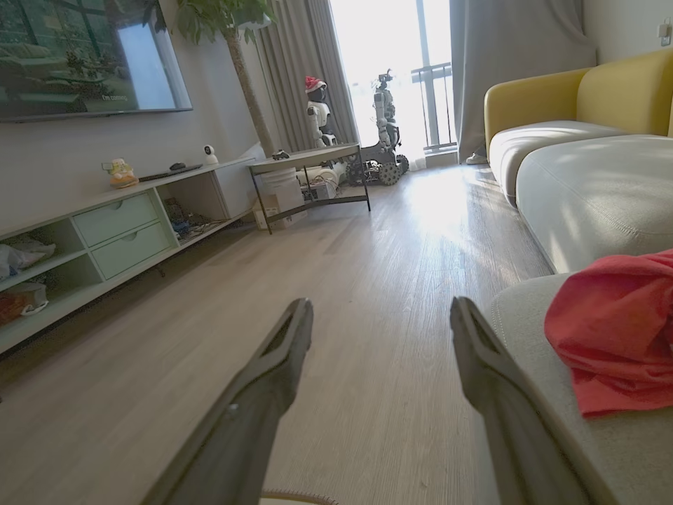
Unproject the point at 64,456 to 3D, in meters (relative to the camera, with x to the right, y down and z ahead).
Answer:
(-0.653, 0.494, 0.901)

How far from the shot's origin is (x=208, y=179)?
2.280 metres

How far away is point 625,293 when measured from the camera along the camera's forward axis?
0.752ft

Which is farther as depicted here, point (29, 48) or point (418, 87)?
point (418, 87)

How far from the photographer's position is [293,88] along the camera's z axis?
3.642 m

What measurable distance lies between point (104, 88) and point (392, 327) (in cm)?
201.2

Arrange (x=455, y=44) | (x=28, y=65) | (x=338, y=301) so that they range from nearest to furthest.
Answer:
(x=338, y=301) → (x=28, y=65) → (x=455, y=44)

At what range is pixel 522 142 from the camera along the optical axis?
164.3cm

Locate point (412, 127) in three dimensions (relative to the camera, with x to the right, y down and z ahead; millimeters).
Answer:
(839, -1372, 3778)

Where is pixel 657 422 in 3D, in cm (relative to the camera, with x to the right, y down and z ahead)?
(22.8, 12.1, 21.9)

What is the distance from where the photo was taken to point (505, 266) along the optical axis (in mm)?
1235

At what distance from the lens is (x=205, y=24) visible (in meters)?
2.678

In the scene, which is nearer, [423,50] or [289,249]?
[289,249]

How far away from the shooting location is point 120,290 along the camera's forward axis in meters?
2.080

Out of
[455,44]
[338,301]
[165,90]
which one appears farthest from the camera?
[455,44]

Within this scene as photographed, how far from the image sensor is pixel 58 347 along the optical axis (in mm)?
1533

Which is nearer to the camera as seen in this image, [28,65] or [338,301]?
[338,301]

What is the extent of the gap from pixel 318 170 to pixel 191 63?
4.114 ft

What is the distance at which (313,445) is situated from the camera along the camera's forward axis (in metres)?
0.727

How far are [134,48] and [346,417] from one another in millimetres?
2425

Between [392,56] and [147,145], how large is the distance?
2.546 m

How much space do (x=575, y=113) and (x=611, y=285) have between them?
2.718 metres

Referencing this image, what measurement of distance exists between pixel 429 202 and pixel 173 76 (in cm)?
189.3
